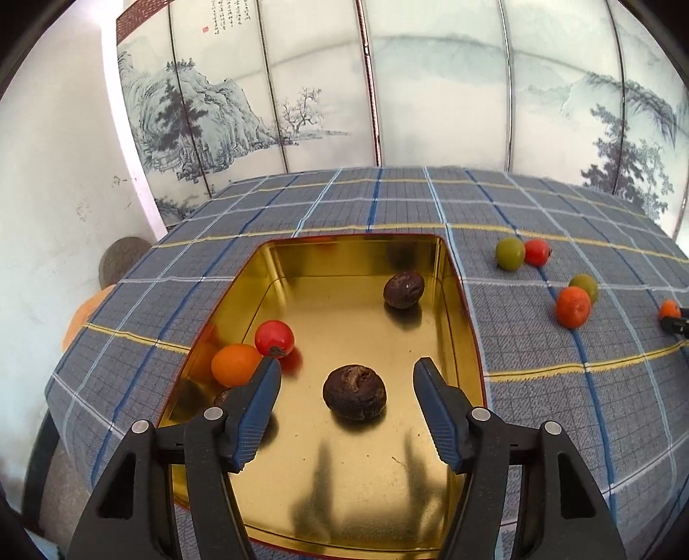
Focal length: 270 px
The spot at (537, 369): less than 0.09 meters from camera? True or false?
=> False.
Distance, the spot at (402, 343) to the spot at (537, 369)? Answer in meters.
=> 0.113
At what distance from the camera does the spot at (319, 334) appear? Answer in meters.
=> 0.219
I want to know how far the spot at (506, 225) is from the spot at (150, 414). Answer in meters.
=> 0.475
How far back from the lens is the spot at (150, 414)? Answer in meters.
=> 0.164
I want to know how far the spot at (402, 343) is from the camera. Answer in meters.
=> 0.200
